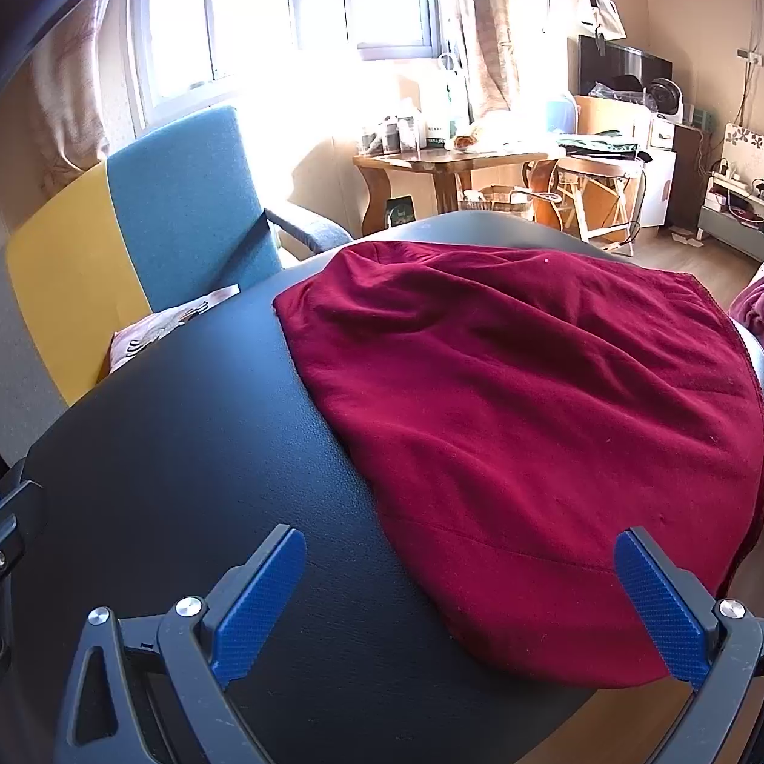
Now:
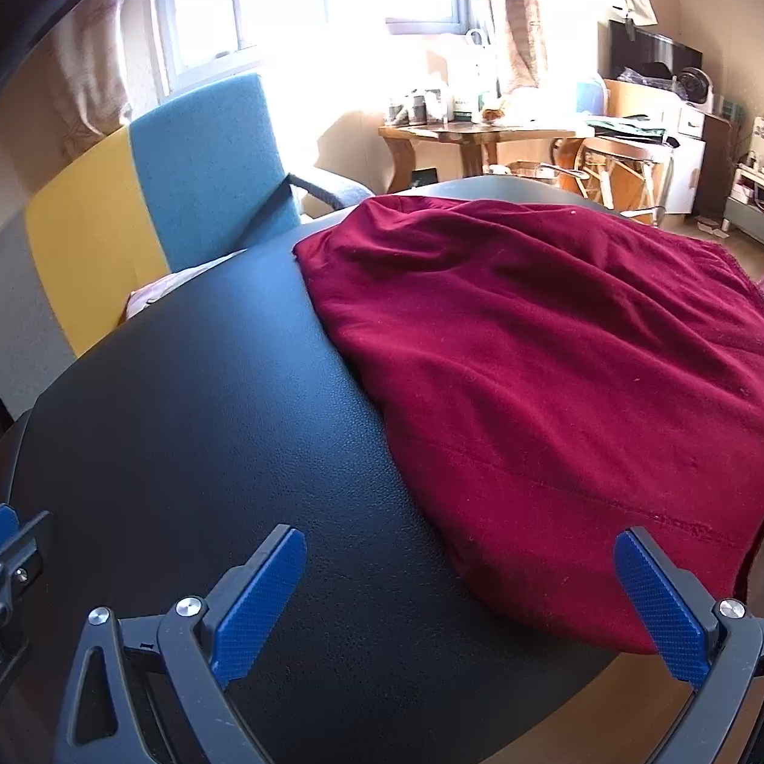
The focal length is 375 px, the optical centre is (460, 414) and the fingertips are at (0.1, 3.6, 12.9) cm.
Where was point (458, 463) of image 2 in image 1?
[445, 540]
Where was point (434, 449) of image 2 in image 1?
[421, 528]
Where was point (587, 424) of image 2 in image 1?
[562, 492]
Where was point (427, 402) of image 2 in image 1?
[413, 483]
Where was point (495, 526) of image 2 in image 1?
[481, 597]
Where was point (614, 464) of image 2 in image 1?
[587, 529]
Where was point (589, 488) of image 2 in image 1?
[564, 555]
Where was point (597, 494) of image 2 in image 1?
[572, 559]
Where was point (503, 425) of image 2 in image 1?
[484, 501]
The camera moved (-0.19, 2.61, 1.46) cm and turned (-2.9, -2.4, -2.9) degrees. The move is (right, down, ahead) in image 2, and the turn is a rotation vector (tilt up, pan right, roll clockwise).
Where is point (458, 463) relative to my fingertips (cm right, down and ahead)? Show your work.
In image 1: (445, 540)
Lens distortion: too large to triangulate
Depth: about 17.9 cm
Right of the camera = (x - centre x) * depth / focal length = (458 - 460) * 17.9 / 375 = -0.1 cm
Down from the camera = (y - centre y) * depth / focal length = (463 - 414) * 17.9 / 375 = 2.3 cm
From the fingertips = (right, down, depth) - fingertips = (-0.1, 2.3, 17.9) - (0.1, 3.6, 12.9) = (-0.2, -1.3, 5.0) cm
Would closing now pinch that exact spot? no
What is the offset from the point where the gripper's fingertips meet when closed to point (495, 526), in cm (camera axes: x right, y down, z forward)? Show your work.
In image 1: (481, 597)
Lens distortion: too large to triangulate
Depth: about 15.8 cm
Right of the camera: about 1.5 cm
Down from the camera: about 4.9 cm
From the fingertips = (right, down, depth) - fingertips = (1.5, 4.9, 15.8) - (0.1, 3.6, 12.9) = (1.4, 1.3, 2.9) cm
Would closing now pinch that exact spot? no
